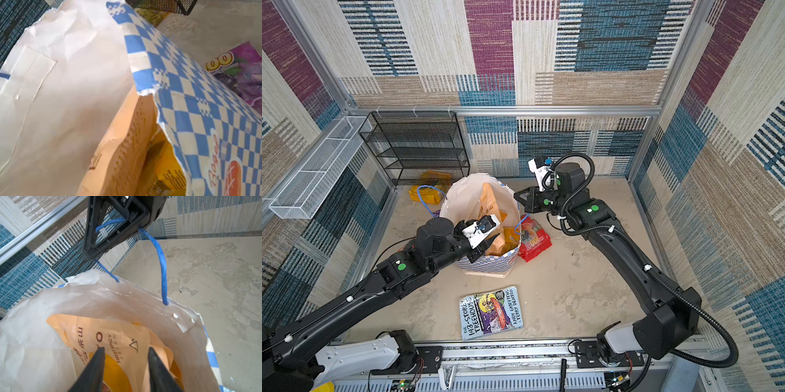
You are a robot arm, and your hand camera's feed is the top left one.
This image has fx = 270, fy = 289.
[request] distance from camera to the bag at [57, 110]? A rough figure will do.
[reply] about 29 centimeters
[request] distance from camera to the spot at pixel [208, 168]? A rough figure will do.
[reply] about 14 centimeters
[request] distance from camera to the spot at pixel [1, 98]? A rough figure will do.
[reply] about 30 centimeters
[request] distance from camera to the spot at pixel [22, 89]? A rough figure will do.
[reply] about 30 centimeters
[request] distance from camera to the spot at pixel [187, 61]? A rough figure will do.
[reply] about 16 centimeters
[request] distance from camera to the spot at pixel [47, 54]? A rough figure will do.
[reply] about 28 centimeters
